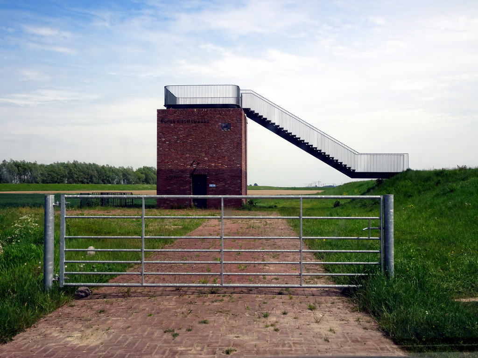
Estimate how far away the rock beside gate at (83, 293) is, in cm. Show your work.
Opposite edges: (75, 292), (91, 292)
Physical size ≈ 28.5 cm
Apparent size = 91 - 75 = 16 px
Focal length ≈ 410 px
Distance = focal length * physical size / apparent size = 410 * 28.5 / 16 = 730.3 cm
